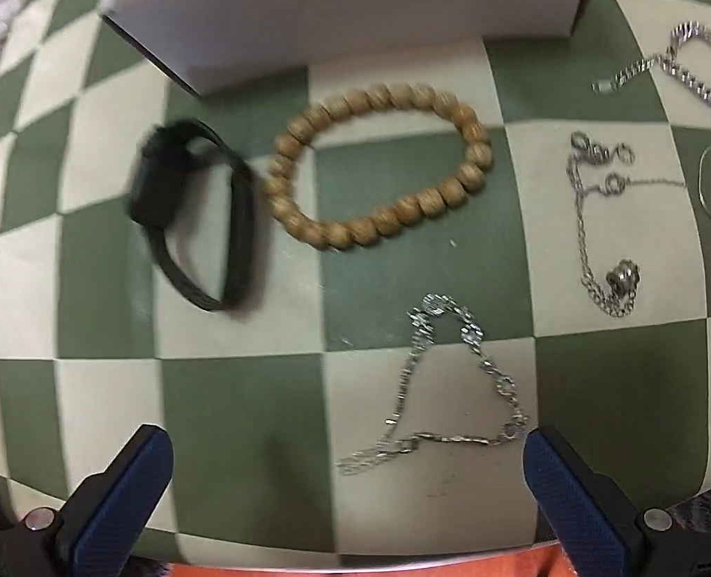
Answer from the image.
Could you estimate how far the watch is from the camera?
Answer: 17 centimetres
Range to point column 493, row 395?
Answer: 14 centimetres
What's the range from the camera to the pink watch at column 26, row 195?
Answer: I don't see the pink watch anywhere in the frame.
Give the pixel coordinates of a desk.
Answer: column 243, row 388
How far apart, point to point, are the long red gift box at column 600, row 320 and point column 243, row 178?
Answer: I don't see any long red gift box in this image.
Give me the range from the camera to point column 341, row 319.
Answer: 15 centimetres
